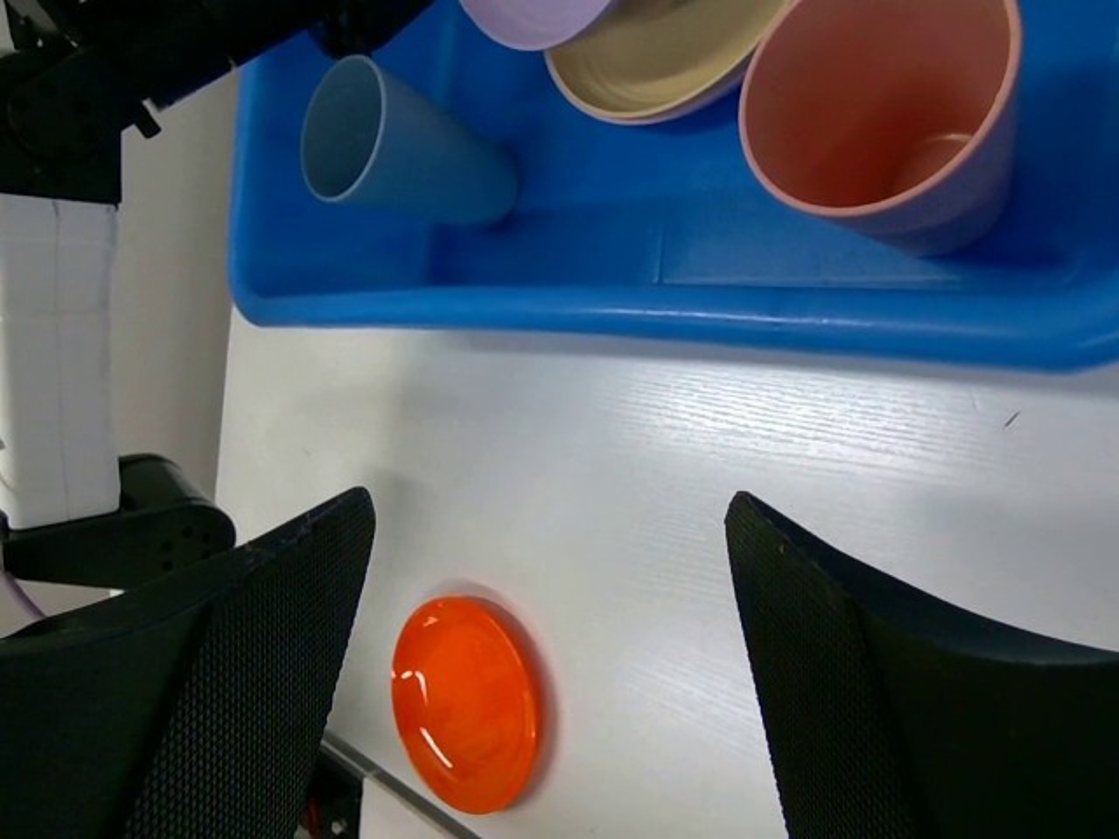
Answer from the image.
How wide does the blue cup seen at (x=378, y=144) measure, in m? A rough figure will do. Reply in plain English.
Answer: Something like 0.07 metres.
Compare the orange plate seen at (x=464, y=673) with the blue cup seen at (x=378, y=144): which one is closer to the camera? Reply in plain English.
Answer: That would be the blue cup.
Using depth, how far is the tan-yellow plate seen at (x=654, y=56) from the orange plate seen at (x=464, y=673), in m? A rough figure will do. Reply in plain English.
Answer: Roughly 0.44 metres in a straight line.
